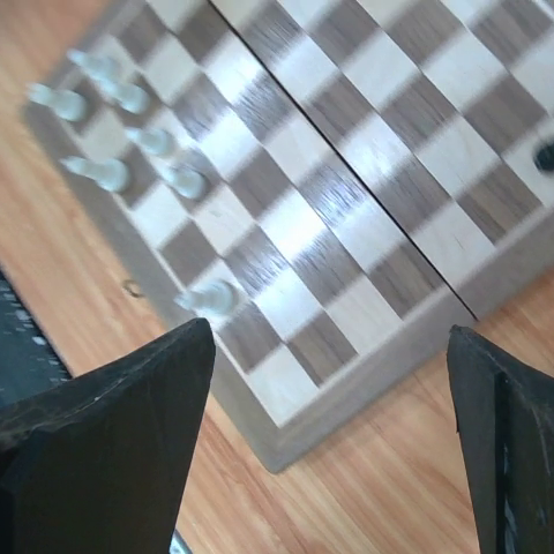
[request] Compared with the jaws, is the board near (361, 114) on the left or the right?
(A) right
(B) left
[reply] A
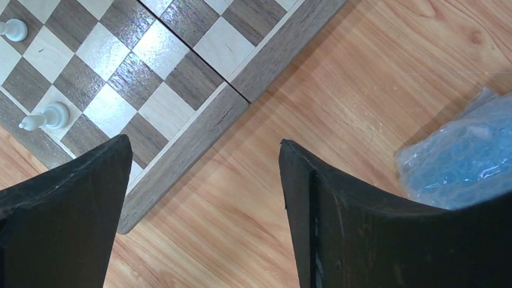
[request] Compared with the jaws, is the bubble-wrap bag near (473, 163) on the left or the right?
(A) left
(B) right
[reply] B
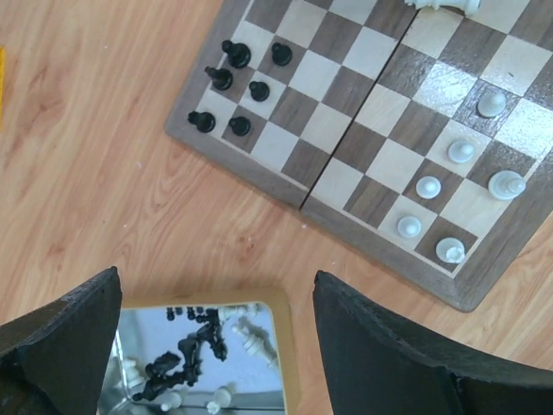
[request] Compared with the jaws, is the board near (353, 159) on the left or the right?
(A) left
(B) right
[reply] B
